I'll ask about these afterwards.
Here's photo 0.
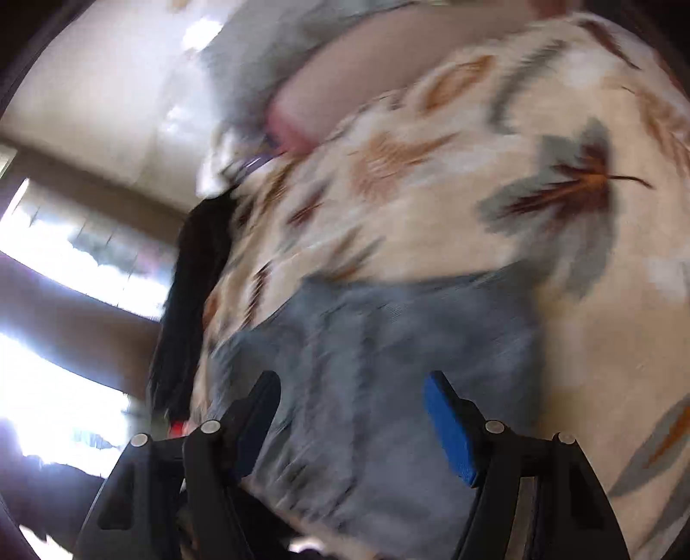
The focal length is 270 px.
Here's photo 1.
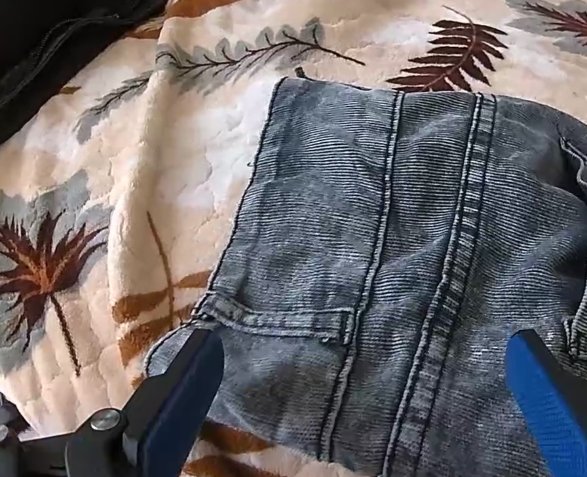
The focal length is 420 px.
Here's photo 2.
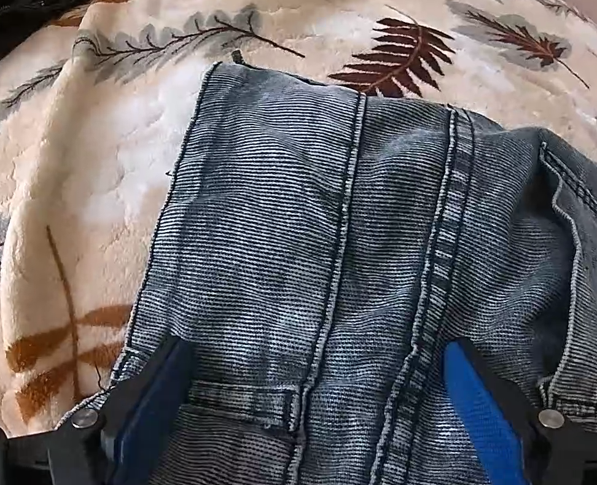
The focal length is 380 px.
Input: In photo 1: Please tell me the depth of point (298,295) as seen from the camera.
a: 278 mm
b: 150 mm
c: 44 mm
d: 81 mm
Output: b: 150 mm
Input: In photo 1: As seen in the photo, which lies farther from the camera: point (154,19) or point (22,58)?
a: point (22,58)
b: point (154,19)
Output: b: point (154,19)
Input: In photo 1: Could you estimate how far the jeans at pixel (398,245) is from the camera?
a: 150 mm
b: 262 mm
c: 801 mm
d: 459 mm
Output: a: 150 mm
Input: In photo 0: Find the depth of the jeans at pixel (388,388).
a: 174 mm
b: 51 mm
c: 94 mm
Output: a: 174 mm
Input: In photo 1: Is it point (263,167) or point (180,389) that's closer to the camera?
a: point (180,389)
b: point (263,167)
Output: a: point (180,389)
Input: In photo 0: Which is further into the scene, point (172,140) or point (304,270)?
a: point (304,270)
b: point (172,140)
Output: b: point (172,140)
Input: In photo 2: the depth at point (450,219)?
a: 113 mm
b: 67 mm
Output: a: 113 mm
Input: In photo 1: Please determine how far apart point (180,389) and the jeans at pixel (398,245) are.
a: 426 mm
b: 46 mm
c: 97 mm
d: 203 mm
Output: c: 97 mm
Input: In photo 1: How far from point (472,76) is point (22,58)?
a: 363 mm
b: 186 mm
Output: a: 363 mm
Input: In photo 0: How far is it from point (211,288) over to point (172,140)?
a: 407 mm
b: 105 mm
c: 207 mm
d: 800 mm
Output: d: 800 mm
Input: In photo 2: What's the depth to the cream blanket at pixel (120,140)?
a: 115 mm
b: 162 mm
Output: b: 162 mm
